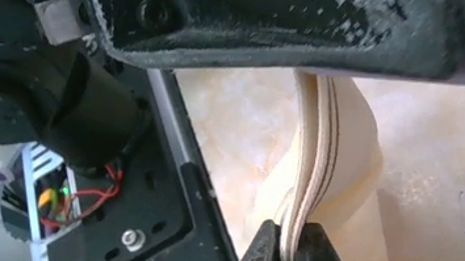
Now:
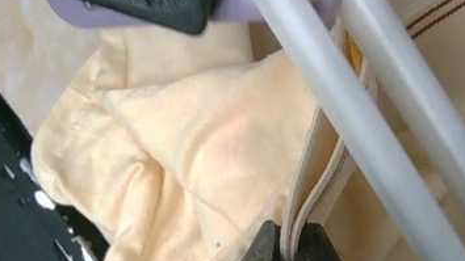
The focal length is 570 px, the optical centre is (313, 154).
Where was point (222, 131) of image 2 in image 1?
out of view
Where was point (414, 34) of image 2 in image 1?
out of view
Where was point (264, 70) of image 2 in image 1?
out of view
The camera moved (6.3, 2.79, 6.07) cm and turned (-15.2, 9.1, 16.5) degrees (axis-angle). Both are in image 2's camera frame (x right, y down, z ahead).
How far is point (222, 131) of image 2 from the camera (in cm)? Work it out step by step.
Match in image 1: out of view, so can't triangulate
Depth by eye ≈ 17.7 cm
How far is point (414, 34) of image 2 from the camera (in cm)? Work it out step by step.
Match in image 1: out of view, so can't triangulate
Depth by eye ≈ 19.7 cm
